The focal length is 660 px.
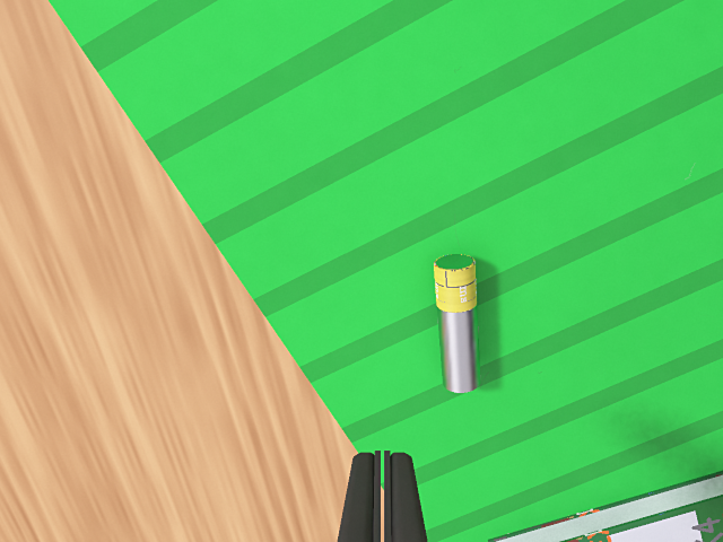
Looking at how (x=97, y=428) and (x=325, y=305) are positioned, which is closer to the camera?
(x=325, y=305)

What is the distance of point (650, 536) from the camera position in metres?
0.27

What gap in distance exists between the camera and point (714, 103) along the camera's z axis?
8.33 inches

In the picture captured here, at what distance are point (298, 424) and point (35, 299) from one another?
10.8cm

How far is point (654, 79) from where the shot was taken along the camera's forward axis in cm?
20.9

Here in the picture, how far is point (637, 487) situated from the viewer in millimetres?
278

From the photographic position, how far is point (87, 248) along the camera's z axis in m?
0.23

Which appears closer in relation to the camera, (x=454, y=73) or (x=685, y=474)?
(x=454, y=73)

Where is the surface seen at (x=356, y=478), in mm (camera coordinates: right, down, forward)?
(-1, 44, 141)

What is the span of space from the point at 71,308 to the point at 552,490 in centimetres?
20.6

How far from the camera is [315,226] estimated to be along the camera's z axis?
23.0 centimetres

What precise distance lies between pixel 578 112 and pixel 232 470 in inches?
7.60

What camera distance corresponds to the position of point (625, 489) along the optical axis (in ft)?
0.92

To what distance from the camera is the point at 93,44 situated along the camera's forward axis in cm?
20.6

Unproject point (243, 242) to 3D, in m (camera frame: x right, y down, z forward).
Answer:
(-0.041, -0.010, 0.233)

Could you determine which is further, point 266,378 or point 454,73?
point 266,378

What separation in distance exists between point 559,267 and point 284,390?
114mm

